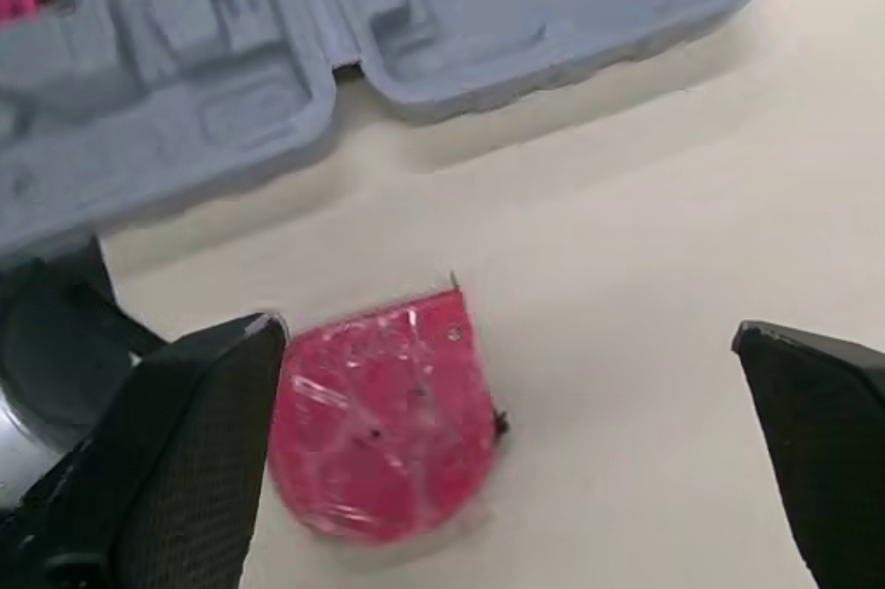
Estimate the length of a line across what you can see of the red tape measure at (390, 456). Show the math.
Real size ~ 5.5 cm
Endpoints: (344, 318), (416, 534)
Apparent size = sqrt((416 - 344)**2 + (534 - 318)**2) = 228 px
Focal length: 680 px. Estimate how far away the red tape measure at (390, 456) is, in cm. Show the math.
Depth = focal length * real size / apparent size = 680 * 5.5 / 228 = 16.4 cm
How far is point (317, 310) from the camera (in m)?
0.186
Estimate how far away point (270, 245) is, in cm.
18.8
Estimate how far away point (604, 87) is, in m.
0.198
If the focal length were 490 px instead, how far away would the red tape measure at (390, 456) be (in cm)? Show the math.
Depth = focal length * real size / apparent size = 490 * 5.5 / 228 = 11.8 cm
